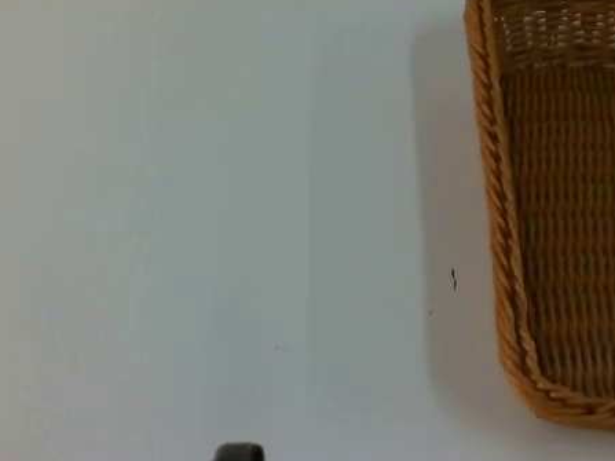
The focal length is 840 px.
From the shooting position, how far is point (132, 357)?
0.441m

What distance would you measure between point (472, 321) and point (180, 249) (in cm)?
16.8

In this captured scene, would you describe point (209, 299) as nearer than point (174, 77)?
Yes

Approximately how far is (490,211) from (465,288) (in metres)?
0.062

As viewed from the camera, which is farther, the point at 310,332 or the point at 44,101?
the point at 44,101

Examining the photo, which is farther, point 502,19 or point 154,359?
point 502,19

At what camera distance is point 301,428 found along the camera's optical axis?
1.387 feet

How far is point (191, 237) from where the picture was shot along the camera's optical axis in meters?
0.485

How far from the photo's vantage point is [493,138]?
45.4cm

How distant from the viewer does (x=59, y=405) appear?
0.424m

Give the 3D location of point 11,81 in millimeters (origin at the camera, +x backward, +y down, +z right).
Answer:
(-548, -96, -191)

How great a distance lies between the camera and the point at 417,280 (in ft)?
1.561

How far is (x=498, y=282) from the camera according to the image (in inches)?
15.92

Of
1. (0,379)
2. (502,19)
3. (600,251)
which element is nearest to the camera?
(0,379)

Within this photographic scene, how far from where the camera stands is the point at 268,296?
46.6 centimetres

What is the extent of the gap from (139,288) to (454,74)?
0.256 meters

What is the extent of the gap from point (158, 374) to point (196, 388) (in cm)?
2.1

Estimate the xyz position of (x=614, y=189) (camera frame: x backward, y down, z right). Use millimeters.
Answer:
(-500, -24, 178)

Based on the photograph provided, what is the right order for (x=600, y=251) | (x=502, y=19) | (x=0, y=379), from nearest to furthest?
(x=0, y=379), (x=600, y=251), (x=502, y=19)

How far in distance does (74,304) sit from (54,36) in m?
0.212

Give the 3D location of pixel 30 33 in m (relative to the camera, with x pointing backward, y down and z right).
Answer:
(-0.575, -0.132, -0.186)

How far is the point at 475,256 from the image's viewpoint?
1.596ft
